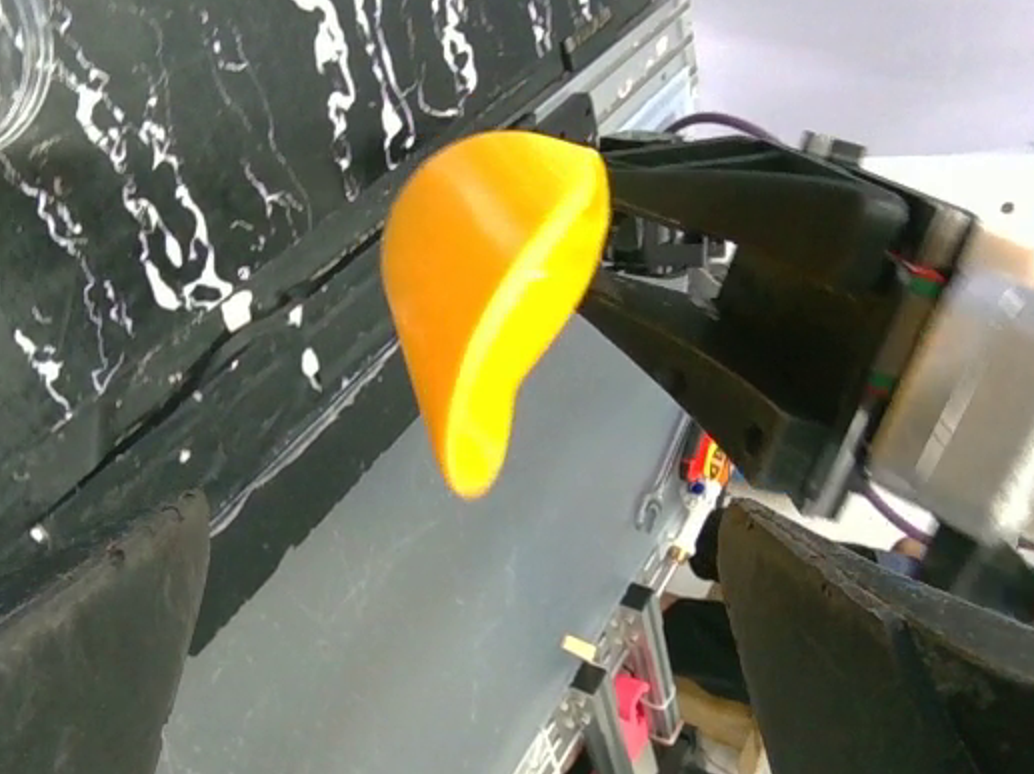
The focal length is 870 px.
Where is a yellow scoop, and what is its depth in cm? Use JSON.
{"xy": [503, 205], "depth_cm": 17.7}
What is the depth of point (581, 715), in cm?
86.3
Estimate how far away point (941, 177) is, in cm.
47.6
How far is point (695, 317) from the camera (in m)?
0.246
